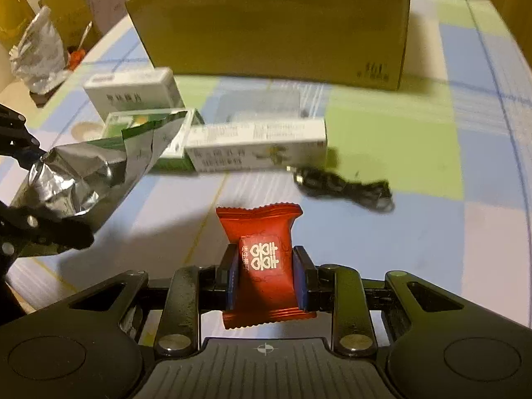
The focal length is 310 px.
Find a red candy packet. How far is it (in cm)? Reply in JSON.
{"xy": [260, 233], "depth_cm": 14.5}
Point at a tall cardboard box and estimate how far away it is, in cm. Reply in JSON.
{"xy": [296, 9], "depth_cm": 28.1}
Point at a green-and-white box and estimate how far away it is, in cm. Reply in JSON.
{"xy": [174, 158], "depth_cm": 28.6}
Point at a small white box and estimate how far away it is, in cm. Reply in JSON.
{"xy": [140, 87], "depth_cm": 30.1}
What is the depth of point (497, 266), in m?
0.200
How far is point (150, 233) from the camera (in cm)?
27.1
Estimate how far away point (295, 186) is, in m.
0.279
